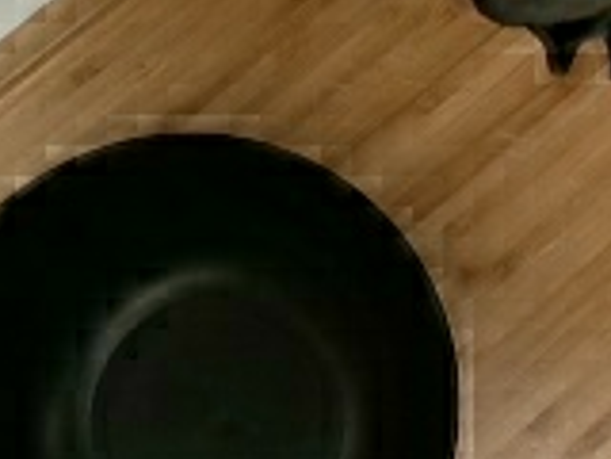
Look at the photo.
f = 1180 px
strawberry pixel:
Not in this picture.
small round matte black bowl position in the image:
(181, 415)
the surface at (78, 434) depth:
16 in.
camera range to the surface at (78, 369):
17 in.
